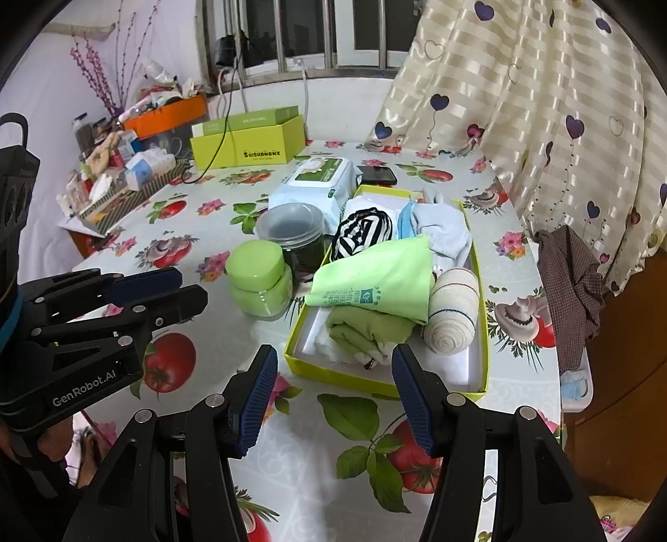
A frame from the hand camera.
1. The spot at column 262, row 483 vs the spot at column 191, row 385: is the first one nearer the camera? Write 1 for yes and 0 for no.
1
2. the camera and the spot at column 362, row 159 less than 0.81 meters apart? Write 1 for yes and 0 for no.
1
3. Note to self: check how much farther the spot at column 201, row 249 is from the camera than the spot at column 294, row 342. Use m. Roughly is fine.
0.13 meters
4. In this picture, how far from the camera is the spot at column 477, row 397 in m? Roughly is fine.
0.15 meters
